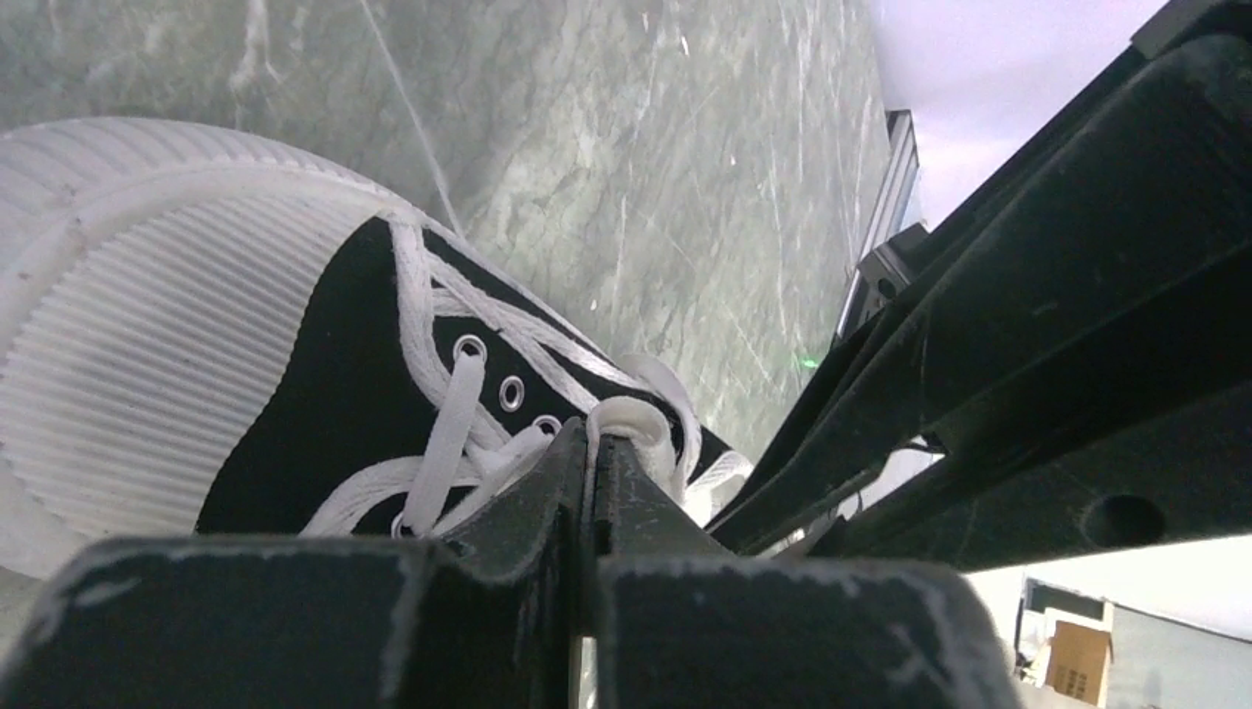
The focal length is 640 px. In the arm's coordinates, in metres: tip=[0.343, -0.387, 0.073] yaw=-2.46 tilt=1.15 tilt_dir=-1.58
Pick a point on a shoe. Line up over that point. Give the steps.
Shoe: pixel (284, 372)
Going straight down, the gripper lands at: (598, 433)
Gap right in the image ≈ -0.060 m
Gap up in the image ≈ 0.018 m
Image right, in the arm's axes = (cos(yaw), sin(yaw)) = (cos(-2.46), sin(-2.46)) = (-0.777, -0.630)
Image up, in the arm's axes = (-sin(yaw), cos(yaw)) = (0.630, -0.777)
Move = gap right × image right + gap up × image up = -0.060 × (-0.777, -0.630) + 0.018 × (0.630, -0.777) = (0.058, 0.024) m
Goal = tip + move = (0.343, -0.387) + (0.058, 0.024) = (0.401, -0.363) m
Distance to move = √(0.058² + 0.024²) = 0.063 m
Lined up before the move (within 0.02 m)? 0.063 ≥ 0.02, so no
